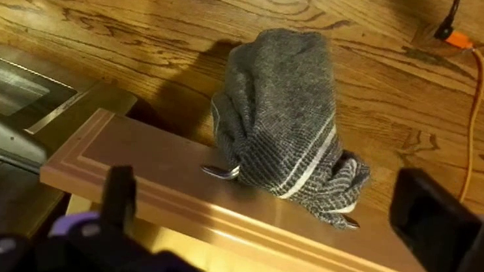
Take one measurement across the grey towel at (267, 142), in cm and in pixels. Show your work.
Physical size ≈ 10.0 cm
Endpoints: (224, 157), (334, 120)
Apparent size = sqrt((334 - 224)^2 + (157 - 120)^2) = 116 px
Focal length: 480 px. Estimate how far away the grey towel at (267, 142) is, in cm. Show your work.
Depth = focal length * physical size / apparent size = 480 * 10.0 / 116 = 41.4 cm
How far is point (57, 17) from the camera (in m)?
1.17
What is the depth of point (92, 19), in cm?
116.0
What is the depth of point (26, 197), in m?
0.58
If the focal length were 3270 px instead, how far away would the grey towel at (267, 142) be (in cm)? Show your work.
Depth = focal length * physical size / apparent size = 3270 * 10.0 / 116 = 281.9 cm
